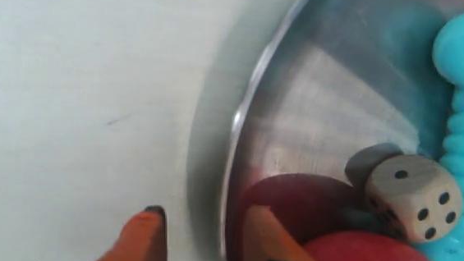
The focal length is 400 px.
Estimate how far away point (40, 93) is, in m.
0.14
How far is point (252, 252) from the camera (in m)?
0.10
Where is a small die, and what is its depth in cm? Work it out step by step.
Location: (414, 195)
Edge pixels: (384, 224), (446, 170)
Size in the image = √((446 - 384)² + (224 - 170)²) = 82 px
Actual size ≈ 3.0 cm
Depth = focal length × actual size / size in the image = 400 × 3.0 / 82 = 14.6 cm
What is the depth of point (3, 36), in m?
0.13
